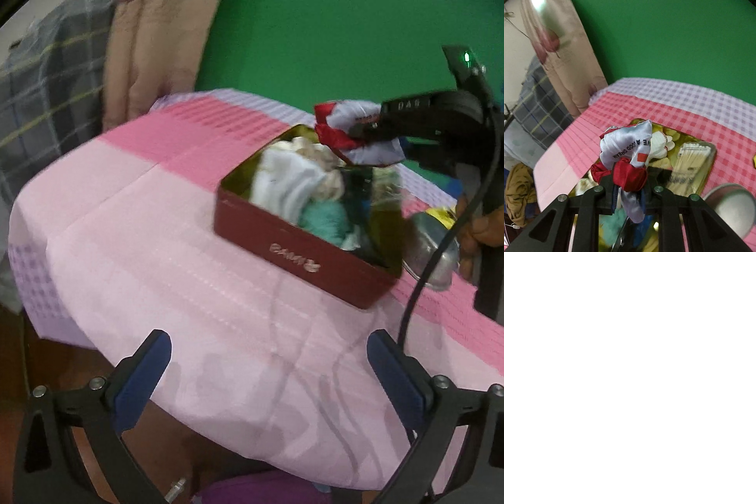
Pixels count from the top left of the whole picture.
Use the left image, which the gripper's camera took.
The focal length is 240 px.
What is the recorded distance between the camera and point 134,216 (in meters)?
0.219

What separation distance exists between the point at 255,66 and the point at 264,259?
58.5 centimetres

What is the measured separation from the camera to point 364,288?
18.3 cm

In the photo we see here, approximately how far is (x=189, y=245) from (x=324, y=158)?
0.560ft

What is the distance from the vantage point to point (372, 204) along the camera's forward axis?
244mm

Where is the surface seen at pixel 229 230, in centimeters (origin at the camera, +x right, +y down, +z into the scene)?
(-1.9, -1.9, 21.1)

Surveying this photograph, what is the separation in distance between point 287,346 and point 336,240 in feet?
0.337

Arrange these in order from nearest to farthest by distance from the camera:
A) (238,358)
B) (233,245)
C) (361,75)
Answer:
1. (238,358)
2. (233,245)
3. (361,75)

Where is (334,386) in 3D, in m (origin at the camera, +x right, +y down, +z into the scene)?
(0.061, 0.101, 0.152)

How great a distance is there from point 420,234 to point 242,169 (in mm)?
225

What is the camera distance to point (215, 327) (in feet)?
0.554

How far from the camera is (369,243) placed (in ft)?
0.609

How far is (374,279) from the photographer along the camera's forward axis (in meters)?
0.172

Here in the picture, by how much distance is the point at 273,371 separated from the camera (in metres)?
0.154

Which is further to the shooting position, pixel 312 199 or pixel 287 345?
pixel 312 199

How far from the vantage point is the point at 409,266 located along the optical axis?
0.815 ft

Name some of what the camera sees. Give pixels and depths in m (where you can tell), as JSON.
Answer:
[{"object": "silver metal bowl", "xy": [432, 248]}, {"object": "dark red tin", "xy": [298, 252], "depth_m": 0.191}, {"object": "white sock", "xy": [290, 186], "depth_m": 0.193}, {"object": "pink checked tablecloth", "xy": [178, 248], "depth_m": 0.206}]

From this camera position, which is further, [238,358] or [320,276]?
[320,276]
